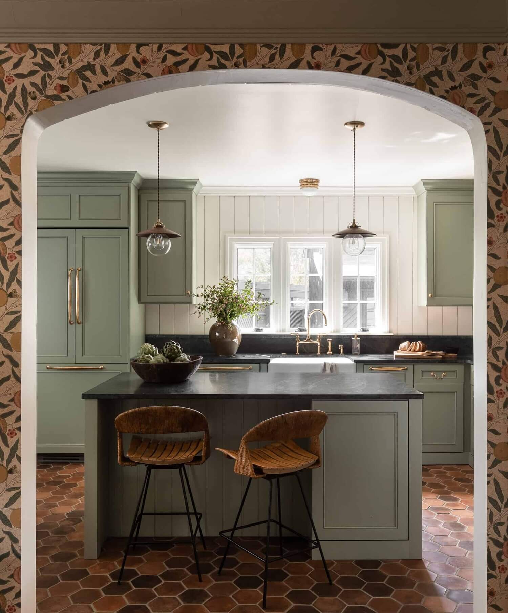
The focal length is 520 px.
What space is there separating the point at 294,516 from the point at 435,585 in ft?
2.84

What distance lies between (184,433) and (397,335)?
3.09 m

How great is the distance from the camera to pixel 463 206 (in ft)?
16.4

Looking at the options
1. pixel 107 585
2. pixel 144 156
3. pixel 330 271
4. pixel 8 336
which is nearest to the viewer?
pixel 8 336

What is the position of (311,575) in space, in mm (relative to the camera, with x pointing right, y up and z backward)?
(308, -1431, -2760)

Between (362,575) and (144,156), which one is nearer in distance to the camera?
(362,575)

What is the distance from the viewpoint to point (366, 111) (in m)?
3.18

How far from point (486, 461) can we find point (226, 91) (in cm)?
227

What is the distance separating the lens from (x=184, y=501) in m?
3.18

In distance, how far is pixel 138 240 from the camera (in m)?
5.08

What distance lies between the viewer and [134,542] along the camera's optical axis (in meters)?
2.96

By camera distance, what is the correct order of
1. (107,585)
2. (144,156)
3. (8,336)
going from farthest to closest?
(144,156), (107,585), (8,336)

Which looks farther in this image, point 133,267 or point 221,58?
point 133,267

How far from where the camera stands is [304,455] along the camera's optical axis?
2.75 m

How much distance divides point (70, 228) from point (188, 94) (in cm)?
229

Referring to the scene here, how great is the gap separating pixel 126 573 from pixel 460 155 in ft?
12.4

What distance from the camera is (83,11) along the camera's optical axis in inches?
72.2

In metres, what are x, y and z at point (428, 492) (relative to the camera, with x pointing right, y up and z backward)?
(1.36, -1.45, -4.05)

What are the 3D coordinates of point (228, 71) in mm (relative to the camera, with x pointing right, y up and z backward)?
(-92, 847, -1869)

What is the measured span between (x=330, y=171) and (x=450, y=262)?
149cm

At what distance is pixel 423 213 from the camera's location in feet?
16.9

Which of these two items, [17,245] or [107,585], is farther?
[107,585]

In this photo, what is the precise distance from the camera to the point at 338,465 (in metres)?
2.95
